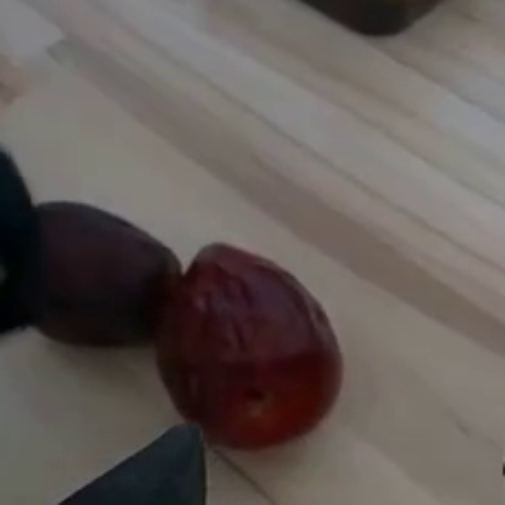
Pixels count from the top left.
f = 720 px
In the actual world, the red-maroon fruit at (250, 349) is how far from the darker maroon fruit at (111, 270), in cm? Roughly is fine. 8 cm
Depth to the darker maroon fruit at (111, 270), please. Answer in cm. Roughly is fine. 31 cm
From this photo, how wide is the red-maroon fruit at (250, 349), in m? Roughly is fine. 0.08 m
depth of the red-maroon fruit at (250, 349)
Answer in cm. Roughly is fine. 27 cm
